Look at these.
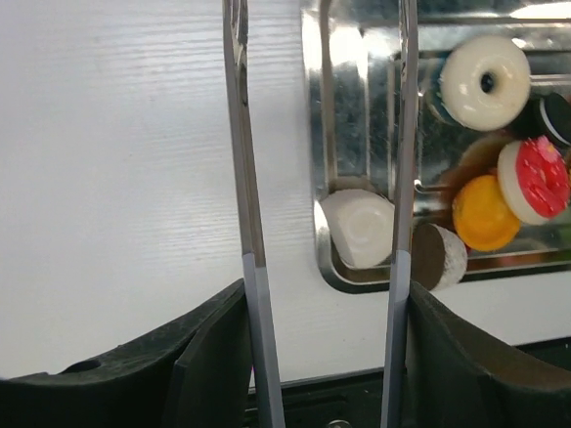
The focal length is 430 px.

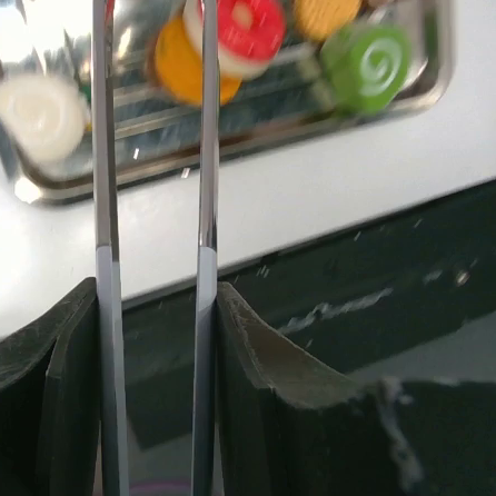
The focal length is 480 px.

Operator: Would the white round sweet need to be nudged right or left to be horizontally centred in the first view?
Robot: Left
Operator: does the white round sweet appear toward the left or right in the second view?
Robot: Left
